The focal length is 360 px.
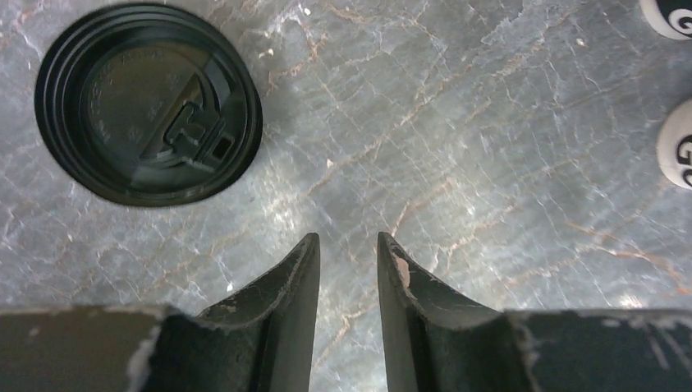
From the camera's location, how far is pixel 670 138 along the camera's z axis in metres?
0.22

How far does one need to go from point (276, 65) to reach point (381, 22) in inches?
2.65

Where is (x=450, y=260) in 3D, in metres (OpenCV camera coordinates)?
(0.070, 0.043, 0.235)

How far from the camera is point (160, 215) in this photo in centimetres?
22.9

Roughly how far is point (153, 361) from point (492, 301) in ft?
0.81

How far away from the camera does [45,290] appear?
0.779ft

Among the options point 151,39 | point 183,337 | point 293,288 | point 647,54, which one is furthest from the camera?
point 647,54

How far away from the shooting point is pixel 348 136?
22.0 cm

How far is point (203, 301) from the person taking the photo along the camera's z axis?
23.9 centimetres

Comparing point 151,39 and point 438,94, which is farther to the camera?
point 438,94

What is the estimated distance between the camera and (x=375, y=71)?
21.4cm

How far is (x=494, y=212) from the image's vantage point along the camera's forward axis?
22.9cm

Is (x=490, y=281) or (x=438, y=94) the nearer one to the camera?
(x=438, y=94)

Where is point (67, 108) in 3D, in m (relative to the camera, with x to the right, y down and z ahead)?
(-0.129, -0.040, 0.165)

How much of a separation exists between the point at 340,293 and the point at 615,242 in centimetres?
18.8

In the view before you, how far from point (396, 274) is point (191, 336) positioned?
68 millimetres

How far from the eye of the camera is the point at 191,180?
18.1cm

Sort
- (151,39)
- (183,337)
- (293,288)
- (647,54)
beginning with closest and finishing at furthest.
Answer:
(183,337)
(293,288)
(151,39)
(647,54)

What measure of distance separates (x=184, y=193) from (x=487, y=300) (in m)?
0.20

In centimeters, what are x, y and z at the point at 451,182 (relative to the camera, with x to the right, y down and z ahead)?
(6.8, -0.9, 22.6)

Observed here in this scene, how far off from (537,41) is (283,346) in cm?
22.7

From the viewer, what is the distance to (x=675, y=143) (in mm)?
217

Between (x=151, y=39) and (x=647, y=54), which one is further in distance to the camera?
(x=647, y=54)
